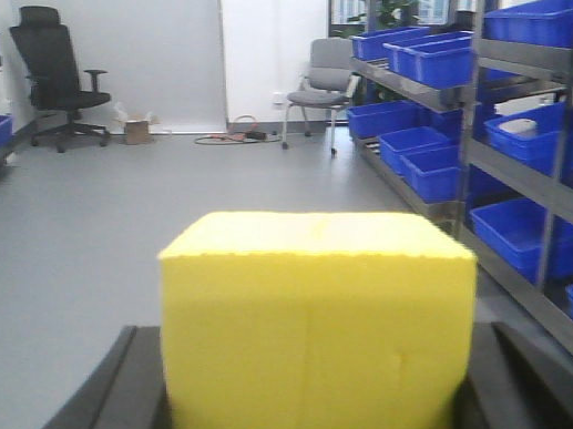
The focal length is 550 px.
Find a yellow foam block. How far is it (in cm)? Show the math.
Position in the image: (320, 297)
Endpoints: (163, 354), (469, 354)
Size in the image = 469 − 163 = 306 px
Actual size ≈ 4.8 cm
Distance = focal length × actual size ÷ size in the image = 550 × 4.8 ÷ 306 = 8.6 cm
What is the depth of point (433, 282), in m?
0.081
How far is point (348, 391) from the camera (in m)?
0.085
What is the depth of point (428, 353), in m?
0.085
